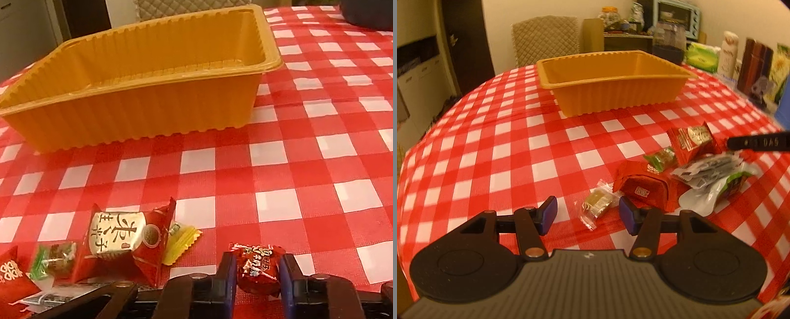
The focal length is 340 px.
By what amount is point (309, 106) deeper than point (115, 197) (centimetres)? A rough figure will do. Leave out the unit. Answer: 5
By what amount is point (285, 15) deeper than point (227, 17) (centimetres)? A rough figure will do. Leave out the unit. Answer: 16
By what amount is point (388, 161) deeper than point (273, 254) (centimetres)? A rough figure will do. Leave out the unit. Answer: 10
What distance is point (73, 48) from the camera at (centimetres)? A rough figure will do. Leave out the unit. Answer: 43
